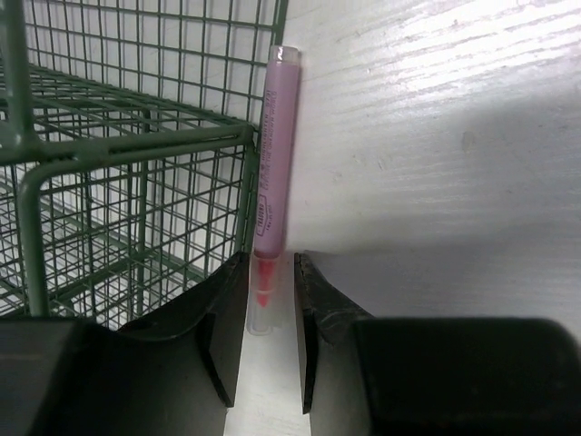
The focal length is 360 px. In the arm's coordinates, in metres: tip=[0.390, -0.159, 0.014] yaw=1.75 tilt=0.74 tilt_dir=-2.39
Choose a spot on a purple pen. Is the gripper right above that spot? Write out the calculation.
Purple pen: at (283, 68)
Spot straight below the gripper: (274, 258)
Error right in the image: about 0.006 m
Error up in the image: about 0.075 m
Image right, in the arm's axes = (cos(yaw), sin(yaw)) = (cos(1.75), sin(1.75)) = (-0.178, 0.984)
Image up, in the arm's axes = (-sin(yaw), cos(yaw)) = (-0.984, -0.178)
Move = error right * image right + error up * image up = 0.006 * (-0.178, 0.984) + 0.075 * (-0.984, -0.178) = (-0.075, -0.007) m
New position = tip + move = (0.390, -0.159) + (-0.075, -0.007) = (0.315, -0.166) m
Length of the move = sqrt((-0.075)^2 + (-0.007)^2) = 0.075 m
Lined up (within 0.02 m)? 0.075 >= 0.02, so no
